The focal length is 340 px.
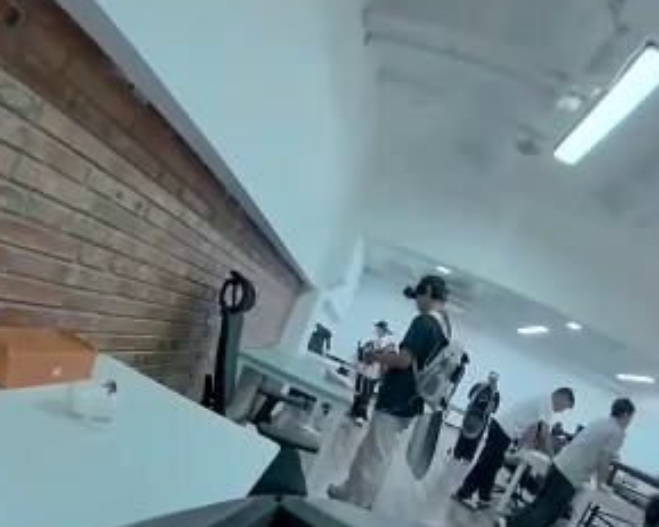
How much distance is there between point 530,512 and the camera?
7.486 feet

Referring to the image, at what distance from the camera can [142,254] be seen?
94.9cm

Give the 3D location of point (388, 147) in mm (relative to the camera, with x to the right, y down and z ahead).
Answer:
(625, -1213, 3654)

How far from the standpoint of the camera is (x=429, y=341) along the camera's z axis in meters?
2.275

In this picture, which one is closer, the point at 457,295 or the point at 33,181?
the point at 33,181

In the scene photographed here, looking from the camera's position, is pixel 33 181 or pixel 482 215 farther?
pixel 482 215

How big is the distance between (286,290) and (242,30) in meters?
2.101

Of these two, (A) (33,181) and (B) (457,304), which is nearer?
(A) (33,181)

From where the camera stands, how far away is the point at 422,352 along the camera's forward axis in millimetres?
2262

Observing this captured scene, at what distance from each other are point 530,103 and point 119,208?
8.583 ft

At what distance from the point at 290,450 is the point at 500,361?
4252 millimetres

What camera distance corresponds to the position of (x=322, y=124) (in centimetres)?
181.5

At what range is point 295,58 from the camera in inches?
48.79

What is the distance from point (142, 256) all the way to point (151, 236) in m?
0.069

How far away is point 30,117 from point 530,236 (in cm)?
381.0

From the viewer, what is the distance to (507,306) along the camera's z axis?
16.054 feet

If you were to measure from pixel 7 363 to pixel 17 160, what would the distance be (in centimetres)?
38.4

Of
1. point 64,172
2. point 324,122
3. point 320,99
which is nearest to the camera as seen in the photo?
point 64,172

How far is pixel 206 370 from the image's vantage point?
1.668 metres

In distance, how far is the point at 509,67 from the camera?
1.837 m

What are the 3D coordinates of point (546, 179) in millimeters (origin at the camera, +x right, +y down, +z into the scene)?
(2150, -889, 3304)

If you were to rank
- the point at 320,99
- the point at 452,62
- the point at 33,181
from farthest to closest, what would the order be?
the point at 452,62 > the point at 320,99 > the point at 33,181

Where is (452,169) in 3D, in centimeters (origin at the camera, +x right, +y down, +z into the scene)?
(125.1, -96.4, 354.6)
